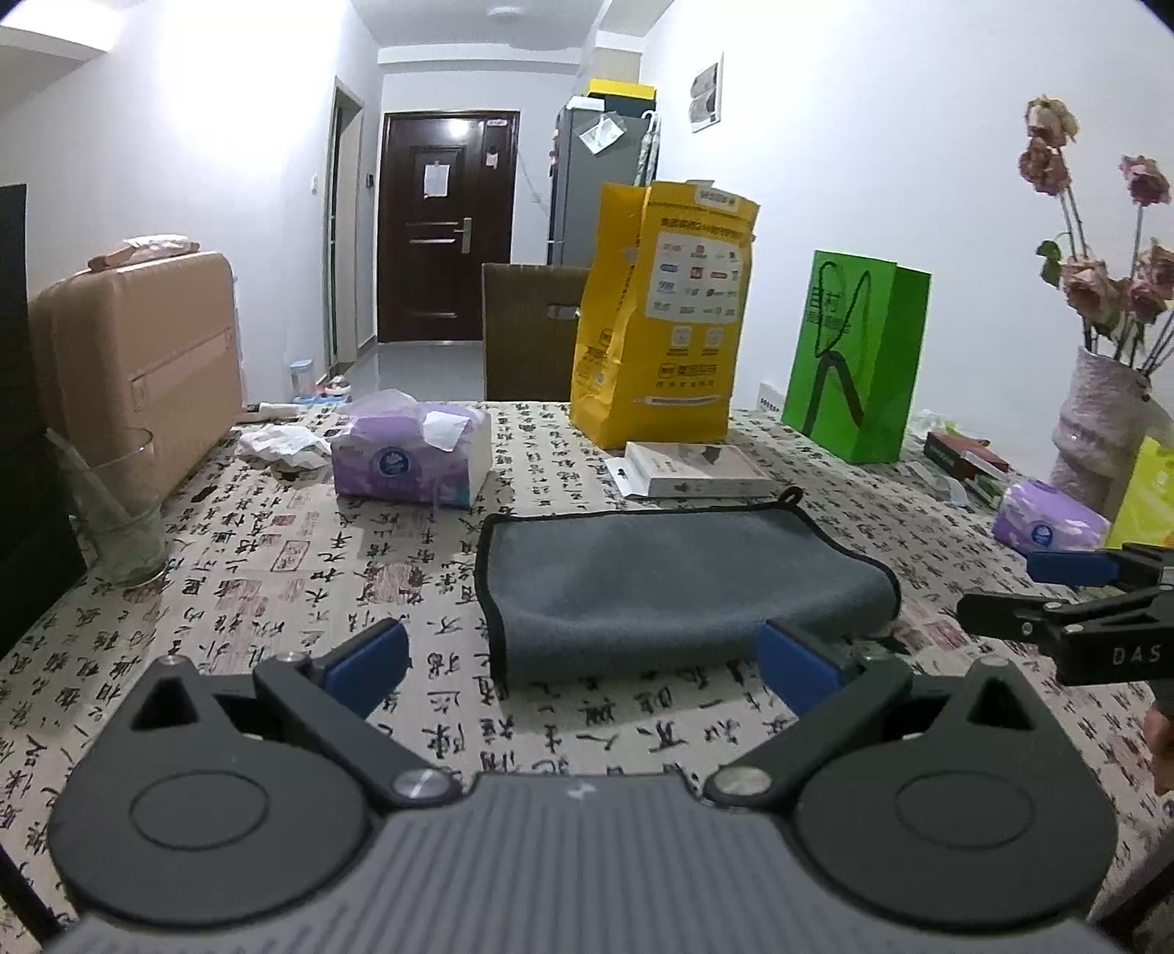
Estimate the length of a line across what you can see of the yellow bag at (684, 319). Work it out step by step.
Actual span ~ 19.0 cm
Edge pixels: (581, 305), (740, 328)
Span in the image = sqrt((740 - 581)**2 + (328 - 305)**2) = 161 px
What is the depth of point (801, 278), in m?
1.44
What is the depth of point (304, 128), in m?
2.22
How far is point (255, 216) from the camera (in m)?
2.10
